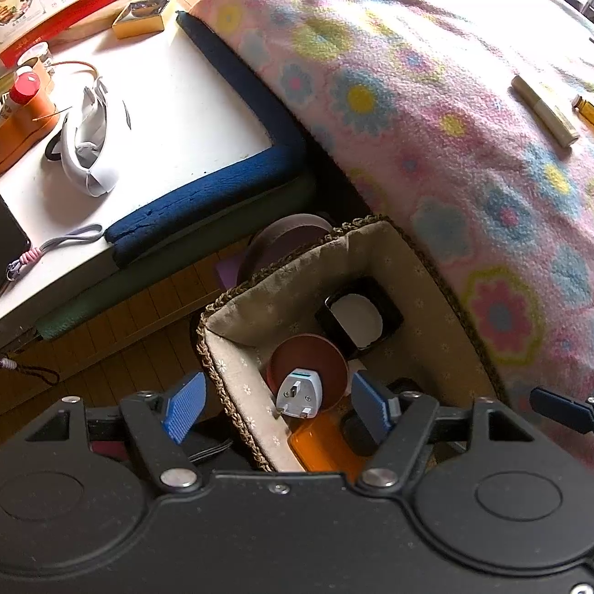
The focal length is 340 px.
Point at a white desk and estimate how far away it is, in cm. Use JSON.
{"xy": [187, 114], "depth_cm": 33.5}
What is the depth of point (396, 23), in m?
0.259
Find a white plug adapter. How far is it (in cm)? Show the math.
Pixel: (299, 394)
Opposite edges: (294, 418), (306, 369)
Size in pixels = √((306 - 294)² + (418 - 369)²) = 50 px
True size ≈ 4.5 cm
Depth = focal length · true size / size in pixels = 340 · 4.5 / 50 = 30.6 cm
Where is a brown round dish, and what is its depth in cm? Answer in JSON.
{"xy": [310, 366], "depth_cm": 30.5}
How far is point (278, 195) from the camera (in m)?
0.345
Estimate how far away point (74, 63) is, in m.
0.375
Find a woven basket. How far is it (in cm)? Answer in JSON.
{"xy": [228, 315], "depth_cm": 25.4}
